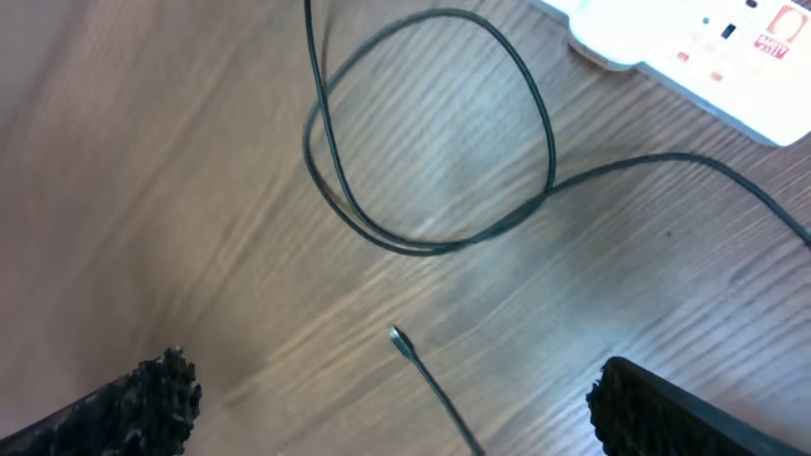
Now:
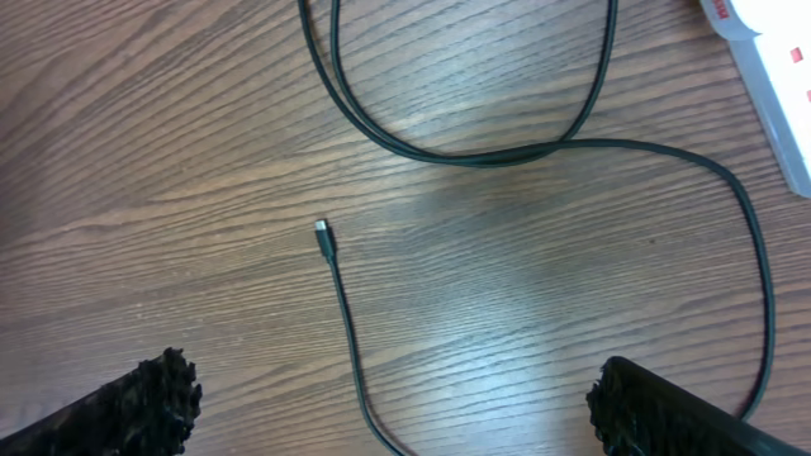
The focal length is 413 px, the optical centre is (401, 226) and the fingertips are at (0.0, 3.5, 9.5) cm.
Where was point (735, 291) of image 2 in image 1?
[773, 246]
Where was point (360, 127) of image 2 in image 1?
[388, 247]
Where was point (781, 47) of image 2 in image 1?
[666, 59]
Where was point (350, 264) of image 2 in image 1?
[429, 355]
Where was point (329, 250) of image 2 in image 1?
[408, 350]
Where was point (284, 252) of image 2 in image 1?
[375, 366]
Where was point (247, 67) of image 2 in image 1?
[298, 238]
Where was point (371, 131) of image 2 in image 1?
[398, 246]
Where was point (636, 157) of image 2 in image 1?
[613, 176]
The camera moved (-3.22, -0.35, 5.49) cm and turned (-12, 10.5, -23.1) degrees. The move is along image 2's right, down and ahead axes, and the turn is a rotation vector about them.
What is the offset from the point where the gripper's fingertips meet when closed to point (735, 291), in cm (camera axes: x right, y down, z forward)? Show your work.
Same point in image 1: (773, 246)
Lens distortion: small
Without the rotation = (773, 246) rotated by (12, -10.5, 23.1) degrees = (635, 275)
Shift in x = 635 - 735 = -100 px
Pixels from centre = 635 - 401 = 234 px
Depth = (focal length · move right - pixels from centre · move ahead) / shift = (413 · (-3.22) - 234 · 5.49) / (-100) = (-1329.86 - 1284.66) / (-100) = -2614.52 / (-100) = 26.1 cm
Right of the camera ≈ 21.4 cm
Down from the camera ≈ 4.2 cm
From the fingertips = (right, down, depth) - fingertips = (21.4, 4.2, 26.1) - (0.0, 3.5, 9.5) = (21.4, 0.7, 16.6) cm
If I closed now, would that point be between the fingertips? no
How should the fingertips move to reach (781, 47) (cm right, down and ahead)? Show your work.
Same point in image 1: (666, 59)
Lens distortion: small
Without the rotation = (666, 59) rotated by (12, -10.5, 23.1) degrees = (644, 81)
Shift in x = 644 - 781 = -137 px
Pixels from centre = 644 - 401 = 243 px
Depth = (focal length · move right - pixels from centre · move ahead) / shift = (413 · (-3.22) - 243 · 5.49) / (-137) = (-1329.86 - 1334.07) / (-137) = -2663.93 / (-137) = 19.4 cm
Right of the camera ≈ 18.0 cm
Down from the camera ≈ -8.5 cm
From the fingertips = (right, down, depth) - fingertips = (18.0, -8.5, 19.4) - (0.0, 3.5, 9.5) = (18.0, -12.0, 9.9) cm
If I closed now, would that point be between the fingertips? no
